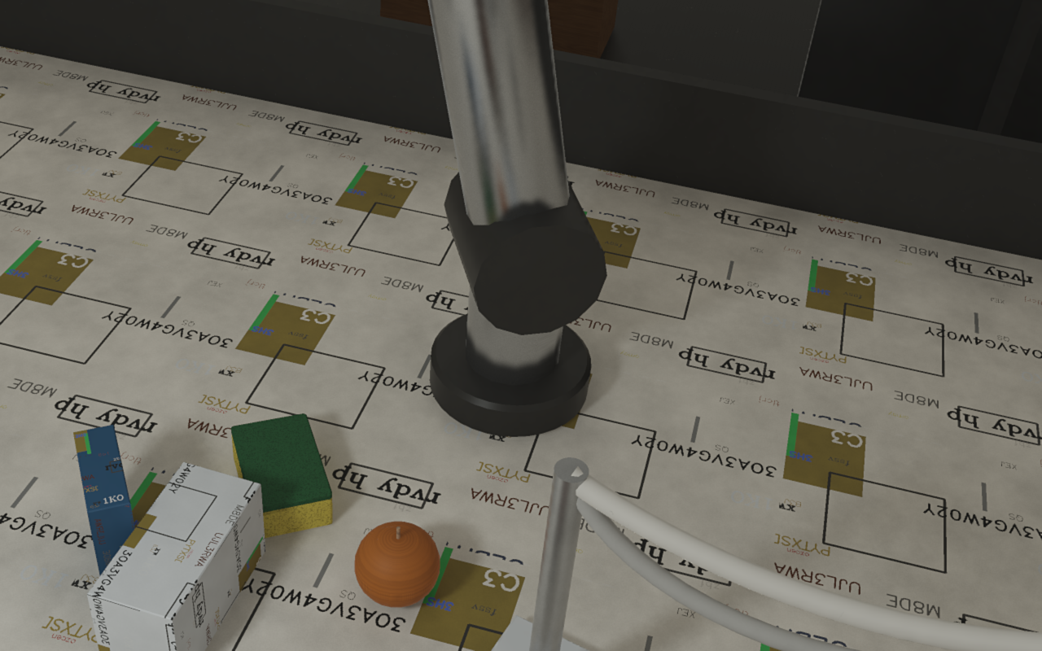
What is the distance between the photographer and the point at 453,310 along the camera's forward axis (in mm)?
1149

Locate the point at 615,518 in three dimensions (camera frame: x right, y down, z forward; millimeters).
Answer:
(51, 105, 686)

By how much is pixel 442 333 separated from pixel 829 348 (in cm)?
35.7

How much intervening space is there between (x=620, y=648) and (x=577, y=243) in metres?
0.29

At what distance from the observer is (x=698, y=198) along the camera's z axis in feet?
4.36

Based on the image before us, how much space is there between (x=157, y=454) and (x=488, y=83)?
395 mm

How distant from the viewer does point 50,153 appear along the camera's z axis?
51.05 inches

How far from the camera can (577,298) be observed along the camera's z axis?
95.9cm

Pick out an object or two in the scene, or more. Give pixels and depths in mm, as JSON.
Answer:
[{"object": "sponge", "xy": [284, 473], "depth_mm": 929}]

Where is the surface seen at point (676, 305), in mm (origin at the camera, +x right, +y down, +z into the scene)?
(145, -19, 1182)

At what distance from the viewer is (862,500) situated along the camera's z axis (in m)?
1.00

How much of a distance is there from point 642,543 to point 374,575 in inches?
8.42

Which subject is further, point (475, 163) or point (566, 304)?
point (566, 304)

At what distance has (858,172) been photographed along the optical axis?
1284 millimetres

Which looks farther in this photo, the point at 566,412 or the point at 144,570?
the point at 566,412

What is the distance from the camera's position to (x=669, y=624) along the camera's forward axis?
893 mm

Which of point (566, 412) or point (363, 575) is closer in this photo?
point (363, 575)

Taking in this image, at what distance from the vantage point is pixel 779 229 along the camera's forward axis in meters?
1.30
